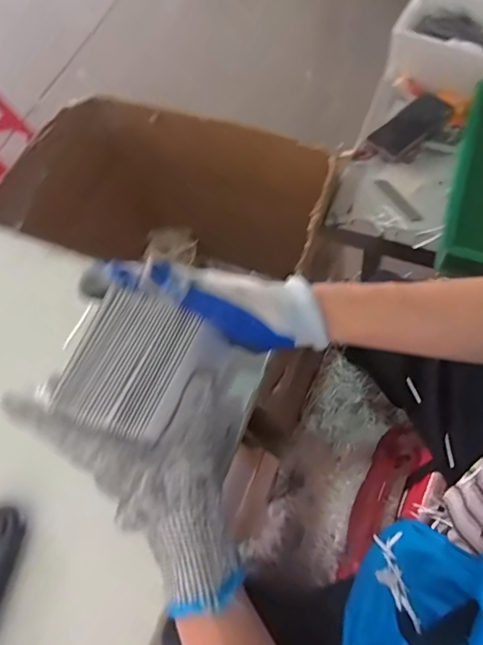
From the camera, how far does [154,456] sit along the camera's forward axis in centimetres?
30.3

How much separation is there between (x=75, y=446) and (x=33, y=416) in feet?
0.112

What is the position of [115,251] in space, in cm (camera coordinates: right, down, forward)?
(-31.8, -18.9, 127.2)

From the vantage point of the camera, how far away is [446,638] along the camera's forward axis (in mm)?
375

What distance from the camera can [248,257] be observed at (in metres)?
1.275

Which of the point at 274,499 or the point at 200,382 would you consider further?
the point at 274,499

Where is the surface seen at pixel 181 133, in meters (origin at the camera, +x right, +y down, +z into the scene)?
(-0.103, -0.346, 0.862)

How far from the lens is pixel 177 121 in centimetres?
83.7

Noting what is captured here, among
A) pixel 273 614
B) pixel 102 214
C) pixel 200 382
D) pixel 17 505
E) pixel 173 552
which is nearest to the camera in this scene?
pixel 173 552

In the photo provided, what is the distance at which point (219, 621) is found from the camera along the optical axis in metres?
0.278

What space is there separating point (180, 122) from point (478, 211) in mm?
531

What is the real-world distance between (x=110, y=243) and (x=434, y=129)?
2.746ft

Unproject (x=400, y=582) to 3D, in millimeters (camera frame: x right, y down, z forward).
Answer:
(162, 262, 457)

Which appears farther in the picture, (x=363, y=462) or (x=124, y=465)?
(x=363, y=462)

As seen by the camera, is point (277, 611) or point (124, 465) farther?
point (277, 611)

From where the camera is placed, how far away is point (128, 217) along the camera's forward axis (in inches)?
47.08

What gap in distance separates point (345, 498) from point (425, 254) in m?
0.563

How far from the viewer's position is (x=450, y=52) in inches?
29.39

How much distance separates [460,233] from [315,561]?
755 mm

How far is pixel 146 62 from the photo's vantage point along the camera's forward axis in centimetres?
206.4

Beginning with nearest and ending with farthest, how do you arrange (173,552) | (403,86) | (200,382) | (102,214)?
(173,552)
(200,382)
(403,86)
(102,214)

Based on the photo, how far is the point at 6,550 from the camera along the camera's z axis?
364mm

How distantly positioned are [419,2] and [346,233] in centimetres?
46.1
